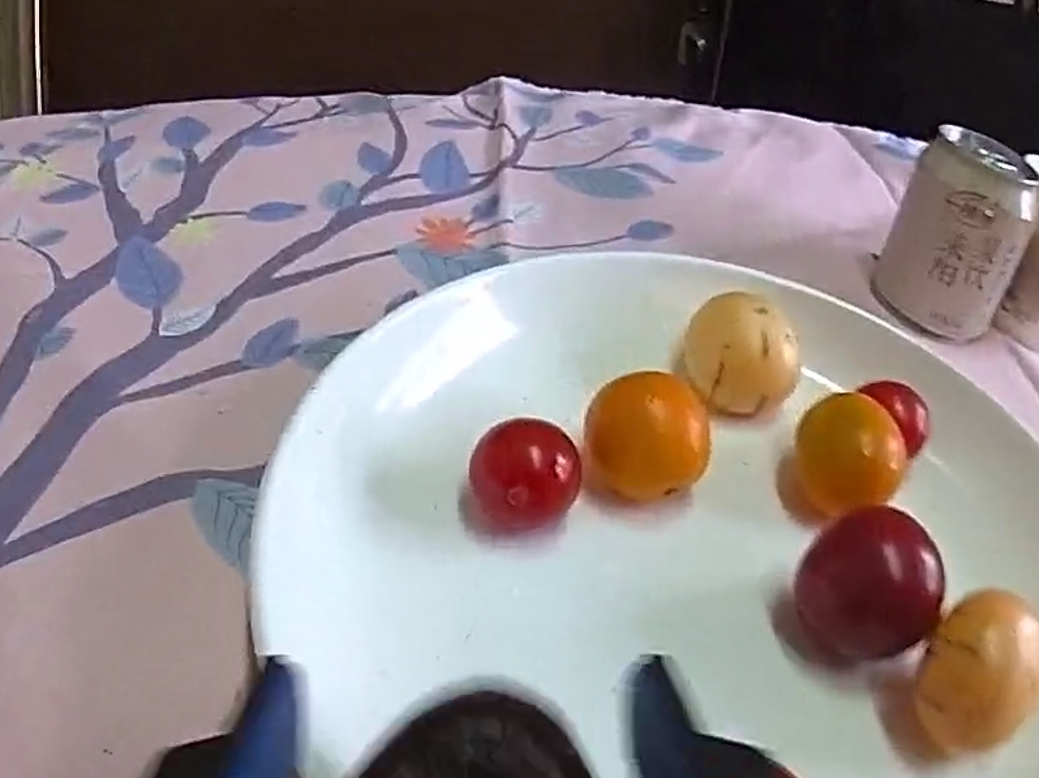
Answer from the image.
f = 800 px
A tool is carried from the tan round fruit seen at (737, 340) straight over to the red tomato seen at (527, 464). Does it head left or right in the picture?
Left.
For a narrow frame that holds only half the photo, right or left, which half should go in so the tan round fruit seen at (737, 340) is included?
Right.
